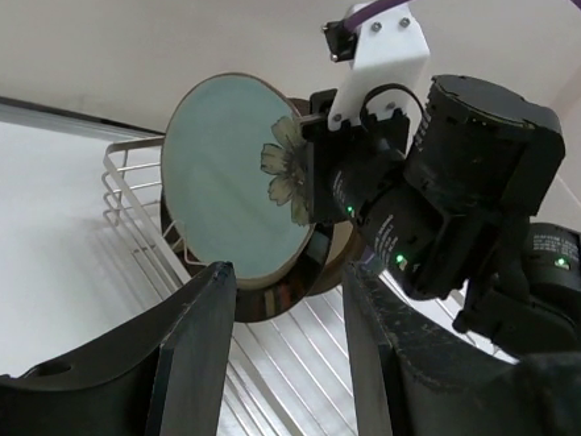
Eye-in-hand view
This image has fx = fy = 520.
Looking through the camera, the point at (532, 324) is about 258 mm away.
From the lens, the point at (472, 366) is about 73 mm away.
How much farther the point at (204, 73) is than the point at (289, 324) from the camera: 109 mm.
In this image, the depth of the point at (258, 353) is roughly 560 mm.
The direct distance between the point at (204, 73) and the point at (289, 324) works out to 363 mm.
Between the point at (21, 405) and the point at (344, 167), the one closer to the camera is the point at (21, 405).
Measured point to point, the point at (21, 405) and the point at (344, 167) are 296 mm apart.
